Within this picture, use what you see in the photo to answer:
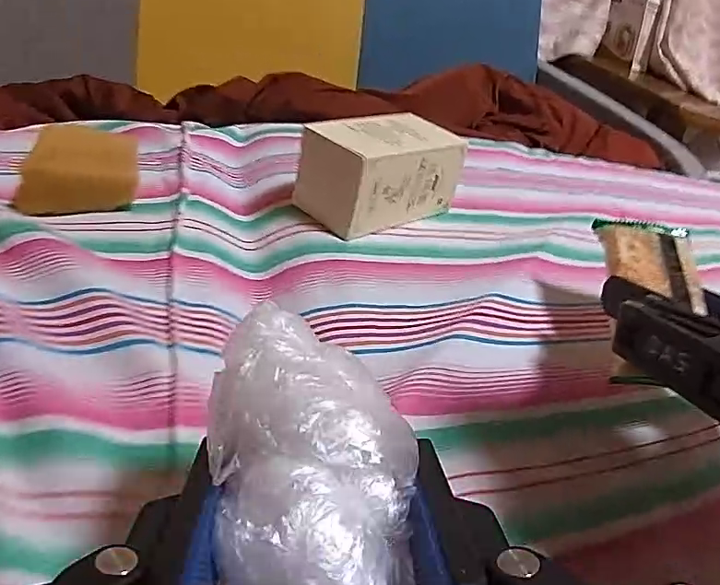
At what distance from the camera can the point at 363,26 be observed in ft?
2.947

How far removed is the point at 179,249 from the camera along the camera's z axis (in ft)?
0.905

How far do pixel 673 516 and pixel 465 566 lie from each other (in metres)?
0.163

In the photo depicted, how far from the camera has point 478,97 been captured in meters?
0.640

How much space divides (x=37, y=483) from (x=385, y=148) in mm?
236

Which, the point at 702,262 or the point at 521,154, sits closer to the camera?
the point at 702,262

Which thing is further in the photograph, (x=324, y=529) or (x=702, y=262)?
(x=702, y=262)

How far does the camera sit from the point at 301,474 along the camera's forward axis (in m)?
0.097

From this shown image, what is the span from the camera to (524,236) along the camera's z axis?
1.177 ft

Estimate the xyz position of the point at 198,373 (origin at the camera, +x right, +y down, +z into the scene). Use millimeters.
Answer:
(-61, 31, 209)

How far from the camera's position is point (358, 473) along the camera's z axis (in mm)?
100

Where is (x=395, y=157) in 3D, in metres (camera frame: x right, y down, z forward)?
(0.020, -0.073, 0.303)

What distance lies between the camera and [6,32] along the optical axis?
28.89 inches

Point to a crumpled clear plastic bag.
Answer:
[309, 490]

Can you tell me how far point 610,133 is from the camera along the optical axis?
0.732 meters

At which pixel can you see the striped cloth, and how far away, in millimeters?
(410, 324), 260 millimeters

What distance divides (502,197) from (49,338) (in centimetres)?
32.4

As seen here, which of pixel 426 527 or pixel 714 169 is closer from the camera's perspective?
pixel 426 527

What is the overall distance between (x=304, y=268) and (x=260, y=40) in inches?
28.26
